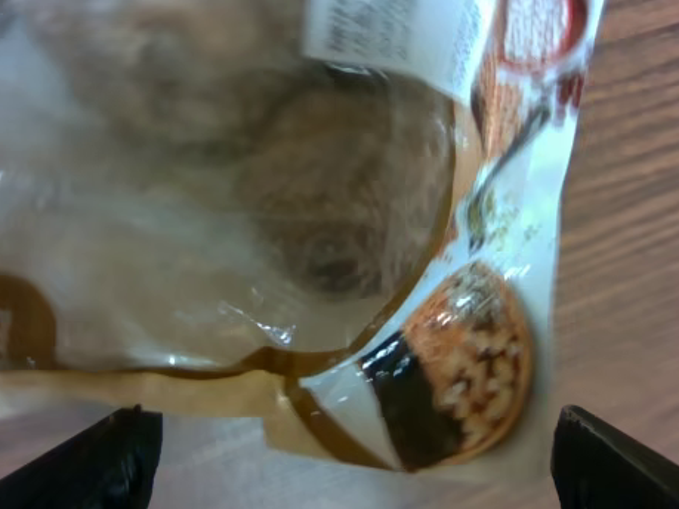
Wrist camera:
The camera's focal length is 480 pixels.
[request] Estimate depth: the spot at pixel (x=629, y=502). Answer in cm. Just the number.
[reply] 6.8
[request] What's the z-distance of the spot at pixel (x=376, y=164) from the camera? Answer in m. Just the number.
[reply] 0.120
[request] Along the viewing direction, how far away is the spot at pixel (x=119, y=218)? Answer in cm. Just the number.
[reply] 11.4
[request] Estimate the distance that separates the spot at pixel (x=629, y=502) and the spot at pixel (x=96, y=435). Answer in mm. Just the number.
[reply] 82
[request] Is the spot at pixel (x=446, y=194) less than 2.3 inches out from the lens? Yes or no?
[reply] No.
